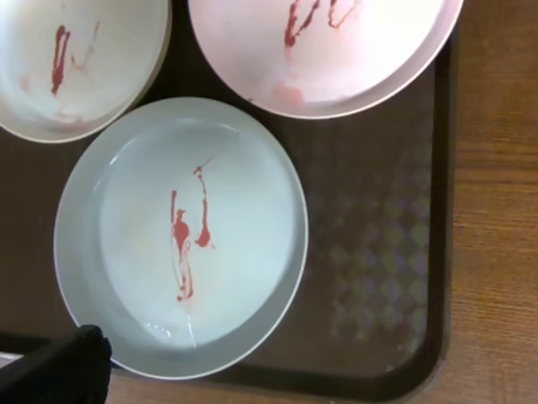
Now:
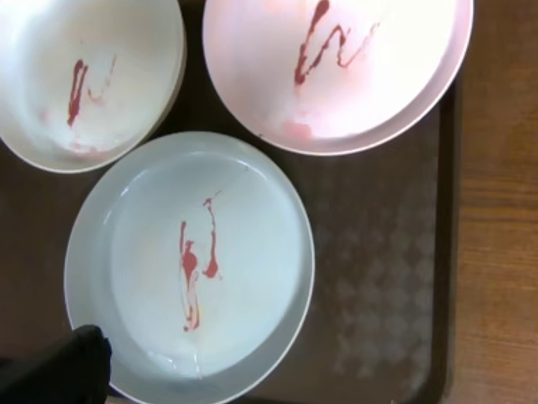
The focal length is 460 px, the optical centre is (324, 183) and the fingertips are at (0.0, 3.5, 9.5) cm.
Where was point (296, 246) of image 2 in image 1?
[289, 213]
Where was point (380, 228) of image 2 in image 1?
[374, 192]
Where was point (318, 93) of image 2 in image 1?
[309, 56]
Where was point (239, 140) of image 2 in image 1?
[228, 105]
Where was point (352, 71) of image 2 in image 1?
[344, 31]
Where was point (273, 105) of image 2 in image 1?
[262, 69]
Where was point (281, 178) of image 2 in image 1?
[273, 144]
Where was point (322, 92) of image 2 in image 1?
[313, 54]
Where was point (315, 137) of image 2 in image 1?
[307, 101]
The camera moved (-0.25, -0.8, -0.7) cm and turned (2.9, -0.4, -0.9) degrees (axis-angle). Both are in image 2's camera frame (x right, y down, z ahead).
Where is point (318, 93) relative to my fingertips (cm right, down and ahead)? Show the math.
In image 1: (309, 56)
Lens distortion: small, but the shift is too small to rely on once the turn is undone
Depth ~ 32.7 cm
Right of the camera = (x - centre x) * depth / focal length = (318 - 324) * 32.7 / 460 = -0.4 cm
Down from the camera = (y - centre y) * depth / focal length = (93 - 183) * 32.7 / 460 = -6.4 cm
From the fingertips = (right, down, depth) - fingertips = (-0.4, -6.4, 32.7) - (0.0, 3.5, 9.5) = (-0.4, -9.9, 23.2) cm
Between the fingers? no
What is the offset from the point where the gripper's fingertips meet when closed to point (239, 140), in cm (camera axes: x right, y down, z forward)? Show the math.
In image 1: (228, 105)
Lens distortion: small
With the camera's turn undone = (228, 105) rotated by (-2.9, 0.4, 0.9) degrees = (233, 127)
Shift in y = 127 - 140 = -13 px
Pixels from centre = 127 - 183 = -56 px
Depth = (focal length * move down - pixels from centre * move ahead) / shift = (460 * (-0.8) - (-56) * (-0.7)) / (-13) = (-368 - 39.2) / (-13) = -407.2 / (-13) = 31.3 cm
Right of the camera = (x - centre x) * depth / focal length = (239 - 324) * 31.3 / 460 = -5.8 cm
Down from the camera = (y - centre y) * depth / focal length = (140 - 183) * 31.3 / 460 = -2.9 cm
From the fingertips = (right, down, depth) - fingertips = (-5.8, -2.9, 31.3) - (0.0, 3.5, 9.5) = (-5.8, -6.4, 21.8) cm
Between the fingers? no
